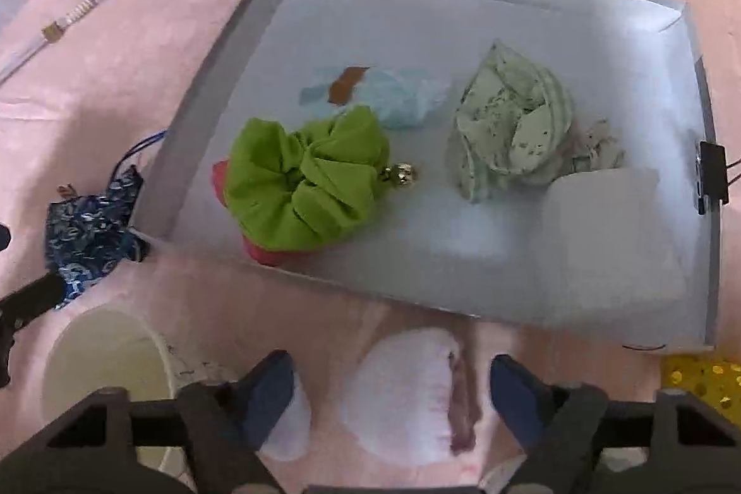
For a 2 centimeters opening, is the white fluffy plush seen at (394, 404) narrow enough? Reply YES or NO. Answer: NO
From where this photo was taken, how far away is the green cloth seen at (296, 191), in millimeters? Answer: 204 millimeters
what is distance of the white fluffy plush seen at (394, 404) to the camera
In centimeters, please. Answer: 20.7 centimeters
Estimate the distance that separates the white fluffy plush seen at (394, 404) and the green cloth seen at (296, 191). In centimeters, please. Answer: 10.6 centimeters
